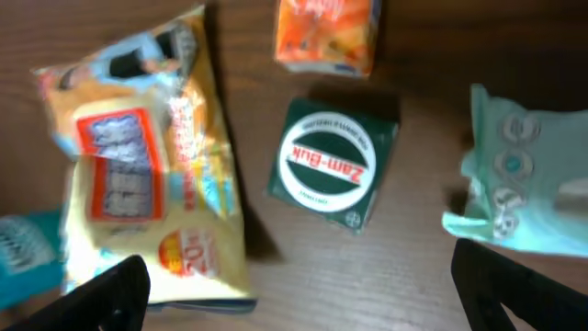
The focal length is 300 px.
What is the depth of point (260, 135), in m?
0.209
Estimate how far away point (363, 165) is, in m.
0.160
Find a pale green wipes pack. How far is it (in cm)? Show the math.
Location: (525, 164)
Edge pixels: (512, 248), (542, 111)
Size in the image = √((542 - 512)² + (248 - 111)²) = 140 px
True size ≈ 6.2 cm
Depth = focal length · true size / size in the image = 300 · 6.2 / 140 = 13.3 cm
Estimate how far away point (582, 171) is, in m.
0.115
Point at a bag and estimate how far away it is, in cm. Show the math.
Location: (153, 208)
Edge pixels: (122, 40), (161, 302)
Size in the image = √((161 - 122)² + (302 - 40)²) = 265 px
True size ≈ 17.0 cm
Depth = focal length · true size / size in the image = 300 · 17.0 / 265 = 19.2 cm
